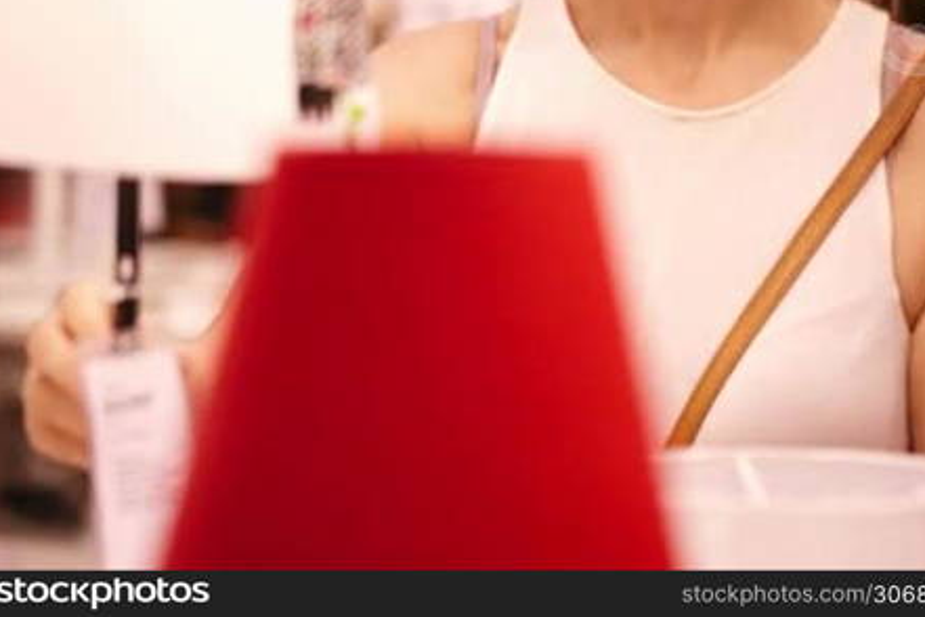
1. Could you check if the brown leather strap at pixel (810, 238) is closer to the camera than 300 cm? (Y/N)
Y
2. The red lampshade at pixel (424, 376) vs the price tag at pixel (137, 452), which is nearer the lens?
The red lampshade is nearer.
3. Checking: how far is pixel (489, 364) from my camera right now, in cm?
The depth is 90 cm.
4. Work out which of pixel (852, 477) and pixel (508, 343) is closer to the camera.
Pixel (508, 343) is closer to the camera.
